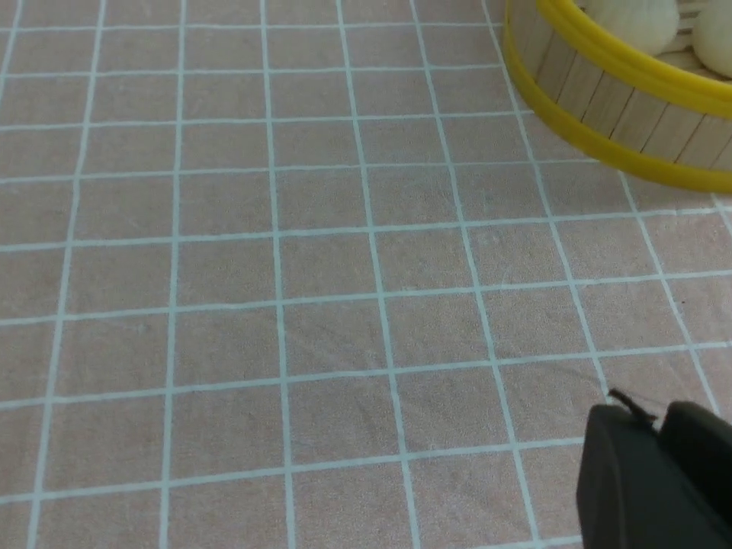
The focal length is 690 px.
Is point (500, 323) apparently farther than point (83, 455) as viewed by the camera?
Yes

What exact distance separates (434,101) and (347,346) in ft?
0.555

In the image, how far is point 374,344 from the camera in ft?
1.037

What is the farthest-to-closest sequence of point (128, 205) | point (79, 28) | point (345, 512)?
1. point (79, 28)
2. point (128, 205)
3. point (345, 512)

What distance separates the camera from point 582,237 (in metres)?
0.357

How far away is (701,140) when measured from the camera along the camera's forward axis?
1.155 feet

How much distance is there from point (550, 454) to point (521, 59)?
0.231 m

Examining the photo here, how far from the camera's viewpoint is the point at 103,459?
28.2cm

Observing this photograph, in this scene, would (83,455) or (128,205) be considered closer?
(83,455)

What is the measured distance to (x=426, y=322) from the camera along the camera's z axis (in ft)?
1.063

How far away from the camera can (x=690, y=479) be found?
0.310 ft

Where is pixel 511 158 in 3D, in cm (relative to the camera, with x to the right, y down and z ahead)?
(8.1, -6.4, 38.3)

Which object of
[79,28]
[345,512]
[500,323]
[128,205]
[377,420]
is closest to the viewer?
[345,512]

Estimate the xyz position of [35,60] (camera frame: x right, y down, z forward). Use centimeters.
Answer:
(-18.9, -12.2, 40.2)

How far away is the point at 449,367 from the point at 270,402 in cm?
8.2

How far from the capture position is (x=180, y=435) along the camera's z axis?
289 mm

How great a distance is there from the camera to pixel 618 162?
38.0 cm

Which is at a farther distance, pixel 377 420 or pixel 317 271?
pixel 317 271

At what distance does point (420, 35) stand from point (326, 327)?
21.6cm

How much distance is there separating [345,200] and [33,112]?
17.8cm

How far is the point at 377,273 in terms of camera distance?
33.7 centimetres

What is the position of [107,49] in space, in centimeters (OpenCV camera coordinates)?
(-15.1, -13.2, 41.0)

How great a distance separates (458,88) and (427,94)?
0.065 ft
